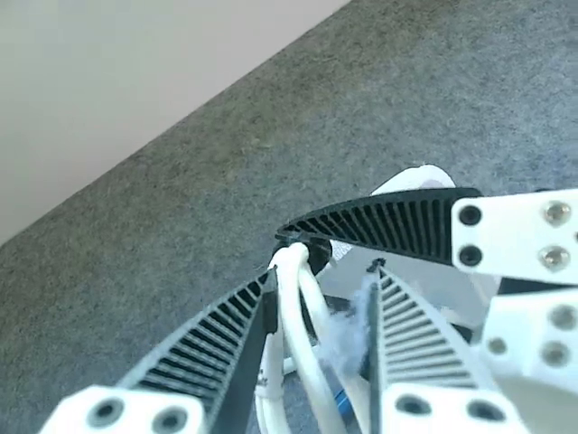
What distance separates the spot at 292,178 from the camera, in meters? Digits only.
0.399

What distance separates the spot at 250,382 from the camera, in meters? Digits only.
0.107

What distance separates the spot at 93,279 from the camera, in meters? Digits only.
0.398

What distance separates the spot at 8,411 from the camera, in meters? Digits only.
0.357

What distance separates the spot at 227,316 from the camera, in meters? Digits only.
0.109

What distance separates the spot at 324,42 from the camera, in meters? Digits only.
0.477

